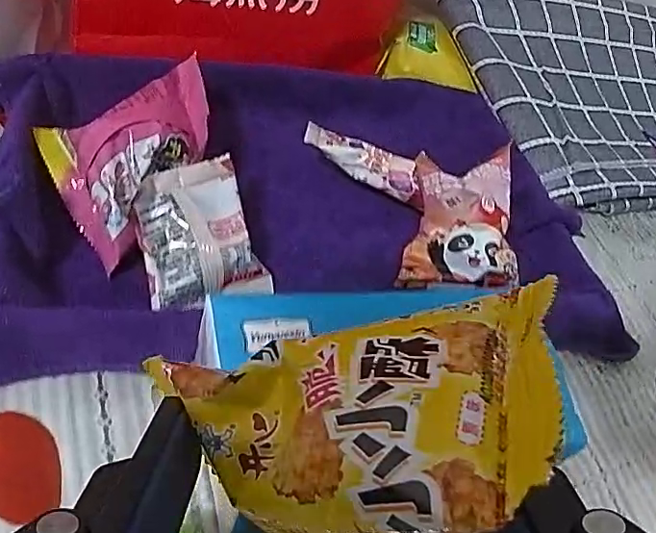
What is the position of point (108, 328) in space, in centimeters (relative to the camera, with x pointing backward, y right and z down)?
(-23.4, -9.1, 2.6)

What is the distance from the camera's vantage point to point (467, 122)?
0.43 metres

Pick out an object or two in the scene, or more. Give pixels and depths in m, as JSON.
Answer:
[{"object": "yellow bag", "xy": [388, 440], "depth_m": 0.087}, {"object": "purple towel", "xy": [331, 179], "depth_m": 0.378}]

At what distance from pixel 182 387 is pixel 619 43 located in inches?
23.63

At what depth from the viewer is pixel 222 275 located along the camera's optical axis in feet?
0.91

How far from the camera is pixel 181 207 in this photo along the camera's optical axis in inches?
10.83

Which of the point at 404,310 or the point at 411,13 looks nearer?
the point at 404,310

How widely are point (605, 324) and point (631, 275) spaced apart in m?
0.11

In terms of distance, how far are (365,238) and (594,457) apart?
186 millimetres

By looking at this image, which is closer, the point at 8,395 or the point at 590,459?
the point at 8,395

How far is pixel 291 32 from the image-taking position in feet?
1.25

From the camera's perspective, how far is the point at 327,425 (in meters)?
0.09

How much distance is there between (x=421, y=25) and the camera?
46.7 cm

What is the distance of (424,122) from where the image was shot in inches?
17.02

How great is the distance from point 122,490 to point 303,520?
0.099 feet

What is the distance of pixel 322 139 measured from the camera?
35.4 cm

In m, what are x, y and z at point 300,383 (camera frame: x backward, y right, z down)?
(-0.101, -0.005, 0.020)

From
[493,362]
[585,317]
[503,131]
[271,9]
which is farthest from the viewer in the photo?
[503,131]
